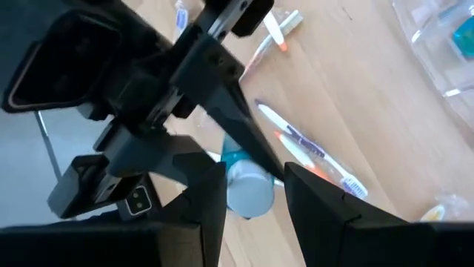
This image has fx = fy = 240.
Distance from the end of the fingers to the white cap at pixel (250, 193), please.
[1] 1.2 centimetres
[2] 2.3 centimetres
1
